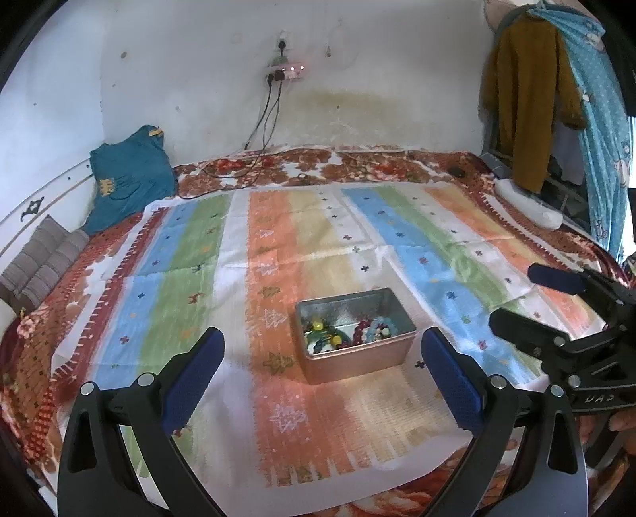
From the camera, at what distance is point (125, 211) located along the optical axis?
0.65 m

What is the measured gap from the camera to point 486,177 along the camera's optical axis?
97.0 centimetres

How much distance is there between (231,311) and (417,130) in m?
1.21

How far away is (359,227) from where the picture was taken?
60.7 centimetres

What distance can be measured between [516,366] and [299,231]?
0.54 m

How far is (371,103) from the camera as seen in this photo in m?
0.96

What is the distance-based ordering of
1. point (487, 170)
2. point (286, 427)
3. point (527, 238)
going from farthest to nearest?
point (487, 170), point (527, 238), point (286, 427)

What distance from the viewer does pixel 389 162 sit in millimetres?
1008

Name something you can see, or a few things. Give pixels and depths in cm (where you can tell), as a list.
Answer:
- striped cloth [278,254]: 51.0 cm
- floral bedspread [357,163]: 98.6 cm
- grey striped cushion [43,259]
- open rectangular metal tin [392,356]: 28.8 cm
- teal garment [127,175]: 71.1 cm

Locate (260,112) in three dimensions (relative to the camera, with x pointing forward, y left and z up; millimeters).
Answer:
(916, 275, 666)

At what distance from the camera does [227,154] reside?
3.291 ft

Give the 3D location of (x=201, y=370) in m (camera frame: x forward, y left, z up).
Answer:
(0.084, 0.049, -0.044)

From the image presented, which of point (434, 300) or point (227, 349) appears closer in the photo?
point (227, 349)

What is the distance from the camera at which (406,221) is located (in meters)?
0.65

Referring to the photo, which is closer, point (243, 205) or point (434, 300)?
point (434, 300)

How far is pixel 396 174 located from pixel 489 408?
3.394ft

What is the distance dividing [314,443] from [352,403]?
0.07 meters

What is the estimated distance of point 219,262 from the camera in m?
0.47
